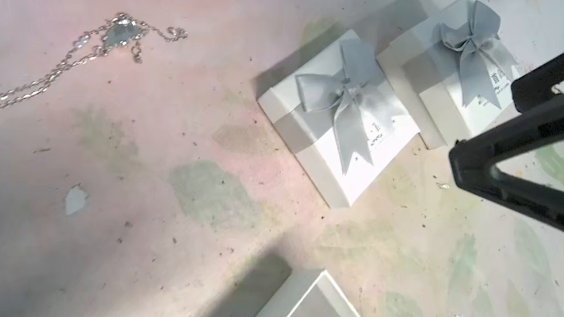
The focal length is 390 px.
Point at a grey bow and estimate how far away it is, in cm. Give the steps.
Position in the image: (474, 40)
Endpoints: (468, 19), (497, 106)
Apparent size = sqrt((497 - 468)**2 + (106 - 19)**2) = 92 px
Actual size ~ 5.5 cm
Depth = focal length * actual size / apparent size = 390 * 5.5 / 92 = 23.3 cm
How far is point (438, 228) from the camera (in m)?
0.253
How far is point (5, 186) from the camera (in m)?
0.164
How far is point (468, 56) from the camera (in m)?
0.242
